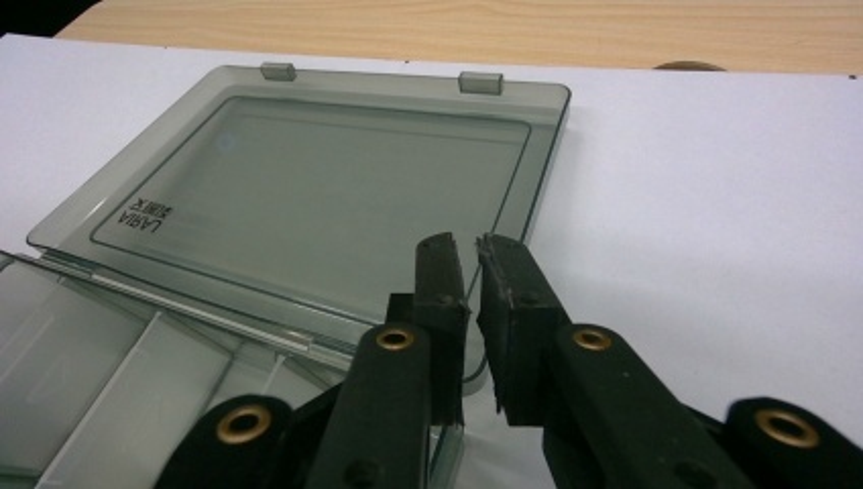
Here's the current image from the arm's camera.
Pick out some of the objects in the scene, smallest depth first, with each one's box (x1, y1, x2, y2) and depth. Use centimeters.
- white paper sheet: [0, 35, 863, 487], 16.0 cm
- transparent plastic compartment box: [0, 65, 570, 487], 19.3 cm

